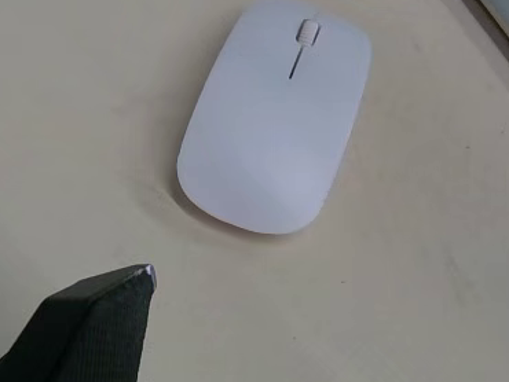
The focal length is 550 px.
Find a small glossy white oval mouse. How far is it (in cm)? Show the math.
Pixel: (275, 111)
Edge pixels: (202, 88), (346, 145)
Apparent size = sqrt((346 - 202)^2 + (145 - 88)^2) = 155 px
Physical size ≈ 5.5 cm
Distance from the camera = focal length * physical size / apparent size = 550 * 5.5 / 155 = 19.5 cm
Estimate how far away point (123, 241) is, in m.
0.18
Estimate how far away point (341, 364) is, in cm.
16.8
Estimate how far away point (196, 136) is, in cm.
18.3
